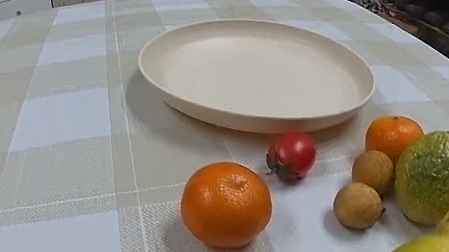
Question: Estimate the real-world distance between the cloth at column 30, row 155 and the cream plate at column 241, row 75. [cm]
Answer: From the cloth at column 30, row 155 to the cream plate at column 241, row 75 it is 21.8 cm.

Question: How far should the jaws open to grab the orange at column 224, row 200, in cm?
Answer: Measured across, the orange at column 224, row 200 comes to 4.7 cm.

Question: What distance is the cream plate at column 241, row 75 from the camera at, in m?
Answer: The cream plate at column 241, row 75 is at a depth of 0.359 m.

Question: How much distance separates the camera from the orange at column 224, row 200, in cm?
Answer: From the lens, the orange at column 224, row 200 is about 18.6 cm away.

